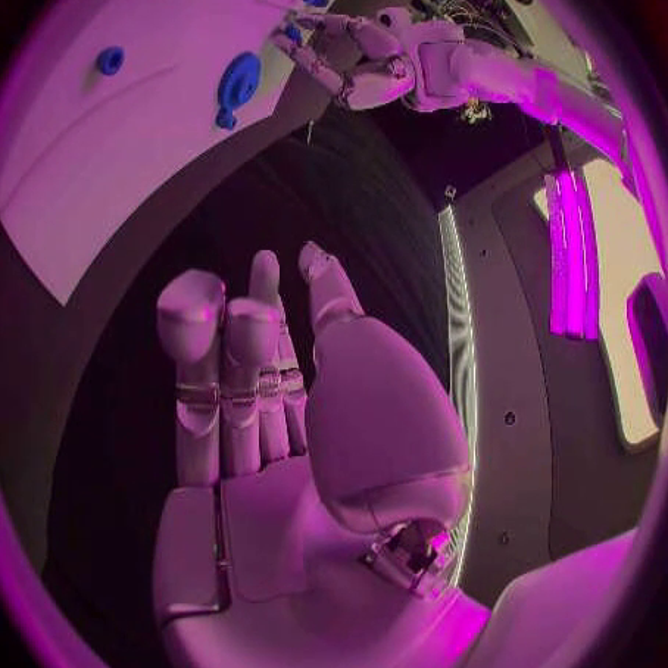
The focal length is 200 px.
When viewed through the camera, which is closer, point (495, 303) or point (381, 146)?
point (495, 303)

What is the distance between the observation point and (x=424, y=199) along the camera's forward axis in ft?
7.53

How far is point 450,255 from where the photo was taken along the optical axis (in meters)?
2.12

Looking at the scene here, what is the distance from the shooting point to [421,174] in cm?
224.7

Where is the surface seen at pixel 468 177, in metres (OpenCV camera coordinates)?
(1.791, -1.645, 1.967)

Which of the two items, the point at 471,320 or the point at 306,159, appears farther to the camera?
the point at 471,320

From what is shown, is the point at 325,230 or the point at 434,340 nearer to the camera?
the point at 325,230

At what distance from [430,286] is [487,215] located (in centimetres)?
113.8

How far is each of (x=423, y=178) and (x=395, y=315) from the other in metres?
2.16

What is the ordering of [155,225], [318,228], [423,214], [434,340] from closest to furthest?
[155,225] < [318,228] < [434,340] < [423,214]

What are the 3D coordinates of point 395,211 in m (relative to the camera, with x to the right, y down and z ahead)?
(0.533, -0.845, 1.546)

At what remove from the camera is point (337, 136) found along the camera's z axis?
1.26 metres

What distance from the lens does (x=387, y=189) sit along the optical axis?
1573 mm

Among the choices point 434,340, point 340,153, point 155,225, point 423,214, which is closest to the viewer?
point 155,225

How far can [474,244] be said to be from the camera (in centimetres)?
182.6

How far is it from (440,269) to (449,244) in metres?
0.46

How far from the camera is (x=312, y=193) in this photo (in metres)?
0.95

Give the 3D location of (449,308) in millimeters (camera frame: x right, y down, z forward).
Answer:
(1231, -221, 1910)

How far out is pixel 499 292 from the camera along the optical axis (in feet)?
4.66

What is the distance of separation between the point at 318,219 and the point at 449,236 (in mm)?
2128

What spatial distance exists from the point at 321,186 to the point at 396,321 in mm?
780

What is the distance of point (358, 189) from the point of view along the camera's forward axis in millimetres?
1248

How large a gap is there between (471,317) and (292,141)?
1854 millimetres
